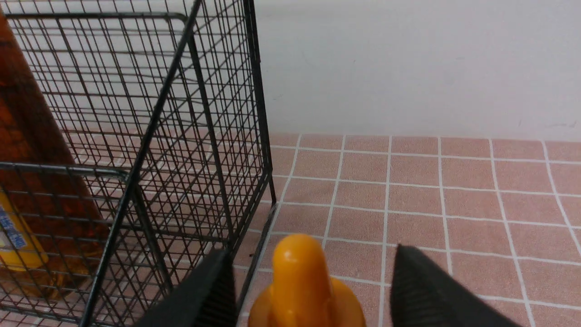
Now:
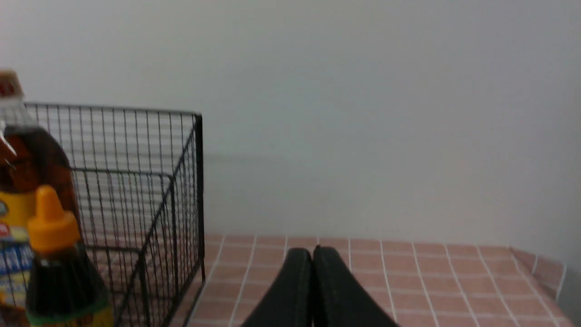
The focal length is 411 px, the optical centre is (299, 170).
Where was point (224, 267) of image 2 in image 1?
[301, 184]
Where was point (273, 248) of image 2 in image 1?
[371, 155]
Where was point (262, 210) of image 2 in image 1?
[354, 98]
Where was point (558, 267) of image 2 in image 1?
out of view
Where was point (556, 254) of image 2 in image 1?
out of view
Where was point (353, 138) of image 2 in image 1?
out of view
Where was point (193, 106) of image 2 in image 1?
out of view
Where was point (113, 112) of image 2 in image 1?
out of view
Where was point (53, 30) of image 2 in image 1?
out of view
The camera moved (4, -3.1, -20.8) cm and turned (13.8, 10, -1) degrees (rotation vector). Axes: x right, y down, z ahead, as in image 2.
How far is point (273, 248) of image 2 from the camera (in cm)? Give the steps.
In image 1: (371, 155)
Lens distortion: small
Without the rotation = (371, 155) rotated by (-13.8, -10, 1) degrees = (298, 256)
Disparity in x = 298 - 273 = 25 px
Pixels from centre = 298 - 299 = -1 px
Depth = (focal length * move right - pixels from centre * move ahead) / disparity = (411 * 4 - (-1) * (-20.8)) / 25 = (1644 - 20.8) / 25 = 1623.2 / 25 = 64.9 cm
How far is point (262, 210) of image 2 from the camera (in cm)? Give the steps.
In image 1: (354, 98)
Lens distortion: small
Without the rotation = (354, 98) rotated by (-13.8, -10, 1) degrees = (282, 199)
Disparity in x = 282 - 262 = 20 px
Pixels from centre = 282 - 299 = -17 px
Depth = (focal length * move right - pixels from centre * move ahead) / disparity = (411 * 4 - (-17) * (-20.8)) / 20 = (1644 - 353.6) / 20 = 1290.4 / 20 = 64.5 cm
